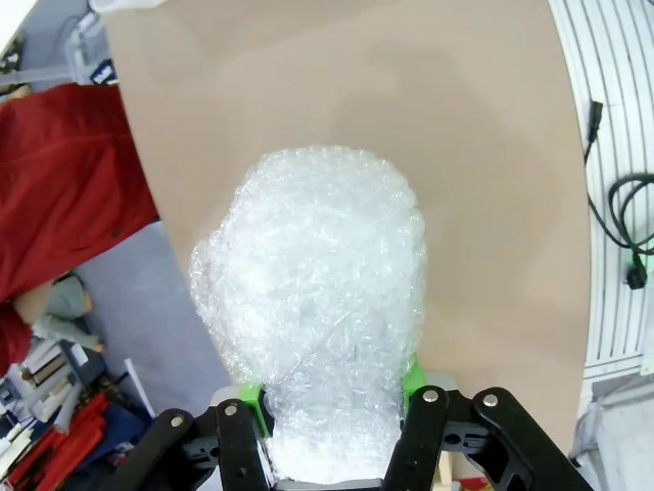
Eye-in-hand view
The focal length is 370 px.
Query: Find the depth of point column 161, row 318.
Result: That's 2027 mm.
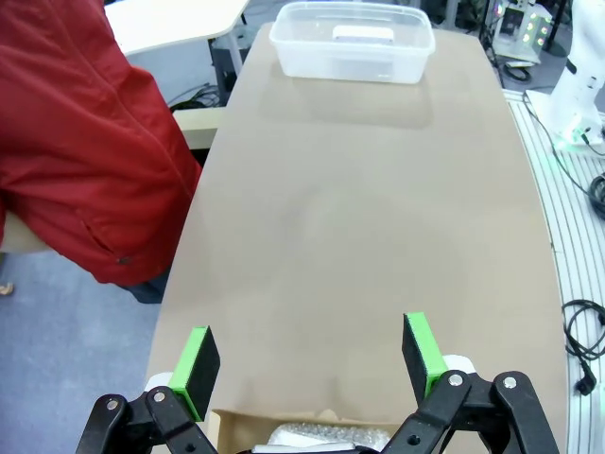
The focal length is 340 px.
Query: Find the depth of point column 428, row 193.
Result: That's 523 mm.
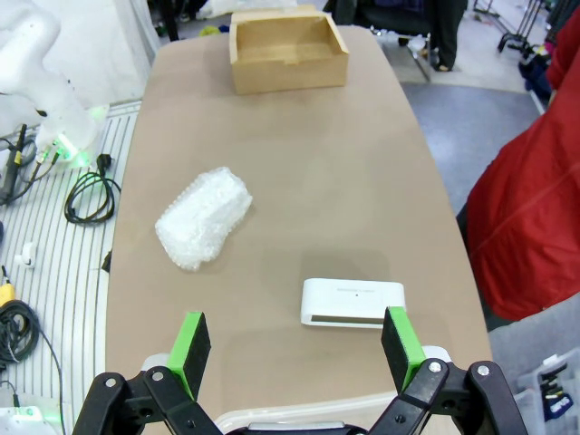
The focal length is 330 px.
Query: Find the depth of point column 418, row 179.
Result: That's 571 mm.
